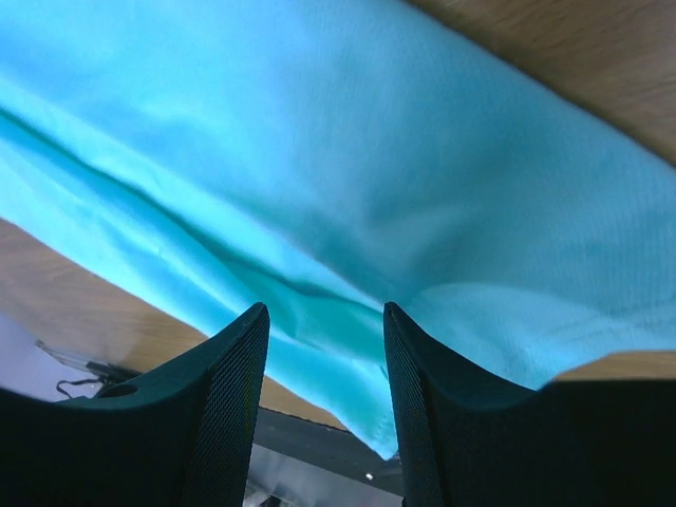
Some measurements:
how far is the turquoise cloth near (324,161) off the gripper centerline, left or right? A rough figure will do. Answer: right 1mm
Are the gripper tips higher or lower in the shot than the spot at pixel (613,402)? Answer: higher
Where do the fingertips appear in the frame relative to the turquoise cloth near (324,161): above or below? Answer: below
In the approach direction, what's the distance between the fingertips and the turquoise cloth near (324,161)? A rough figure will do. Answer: 30mm
